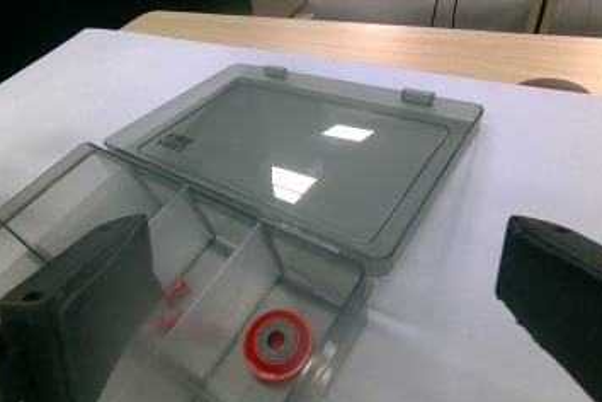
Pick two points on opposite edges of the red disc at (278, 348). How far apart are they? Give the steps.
Real size ≈ 2.7 cm
Endpoints: (278, 310), (278, 379)
Size in the image = 379 − 310 = 69 px
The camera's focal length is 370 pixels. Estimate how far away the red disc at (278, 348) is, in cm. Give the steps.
Distance = focal length × real size ÷ size in the image = 370 × 2.7 ÷ 69 = 14.5 cm
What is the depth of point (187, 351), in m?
0.14
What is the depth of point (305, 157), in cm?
23.1
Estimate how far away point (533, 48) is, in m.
0.29
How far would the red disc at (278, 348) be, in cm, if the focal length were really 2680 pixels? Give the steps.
Distance = focal length × real size ÷ size in the image = 2680 × 2.7 ÷ 69 = 104.9 cm
